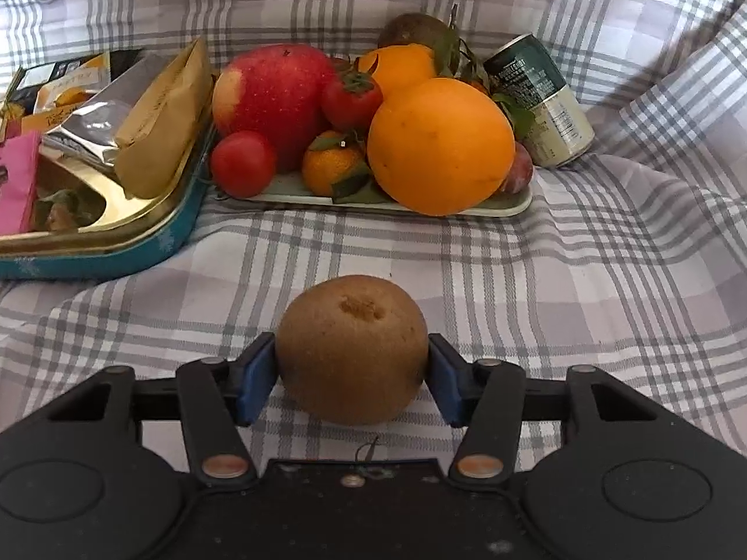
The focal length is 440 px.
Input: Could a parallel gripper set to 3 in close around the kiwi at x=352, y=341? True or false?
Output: true
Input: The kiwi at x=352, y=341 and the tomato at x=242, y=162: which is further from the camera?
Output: tomato
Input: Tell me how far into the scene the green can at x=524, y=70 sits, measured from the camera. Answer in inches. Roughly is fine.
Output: 11
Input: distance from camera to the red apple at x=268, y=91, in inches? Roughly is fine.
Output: 9
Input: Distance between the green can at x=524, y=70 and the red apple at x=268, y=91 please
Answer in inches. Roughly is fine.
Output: 7
